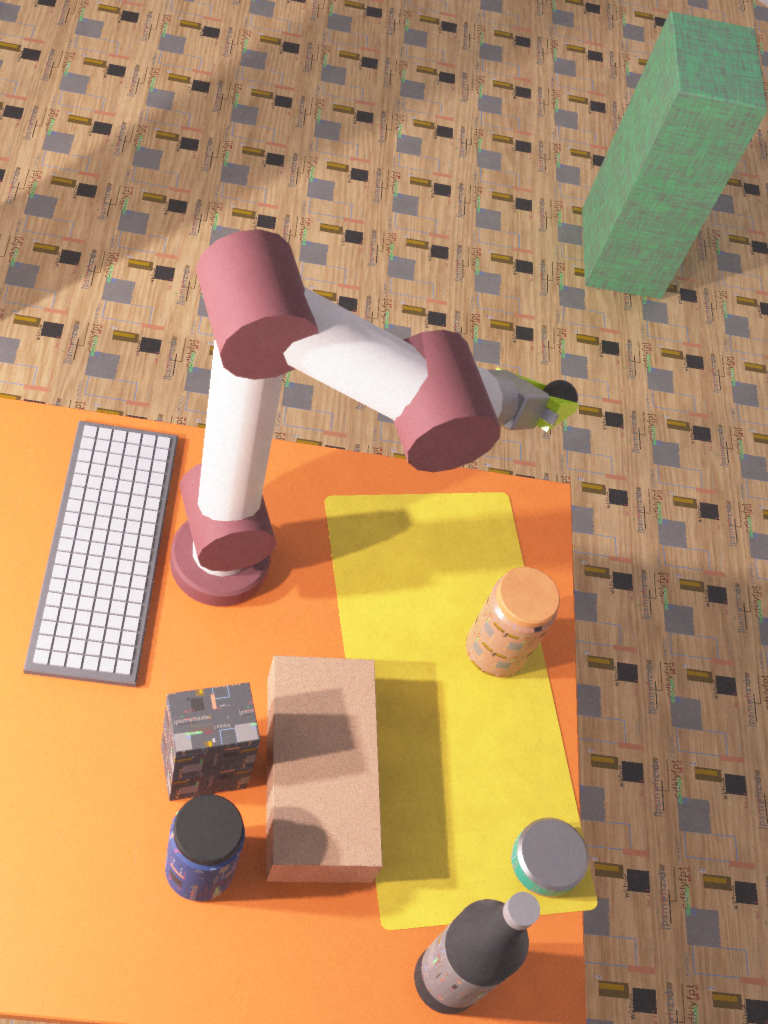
Estimate the distance between the camera and the keyboard at (x=103, y=556).

1.57 meters.

From the viewpoint of this shot, is the bottle at (x=475, y=953) under 2 meters away?

Yes.

How far away from the viewer does the point at (x=313, y=573) sit?

1.63 meters.

I'd like to know the distance between the bottle at (x=475, y=953) and the keyboard at (x=103, y=556).

0.67 meters.

From where the camera stands, is the point at (x=545, y=206) or the point at (x=60, y=622) closer?

The point at (x=60, y=622).

Is the point at (x=563, y=902) less than 3 meters away from where the picture was taken?

Yes.

Estimate the camera's range to the box at (x=209, y=740).

1.33 meters.

Camera-to-point at (x=307, y=740) range?

1.44 meters.

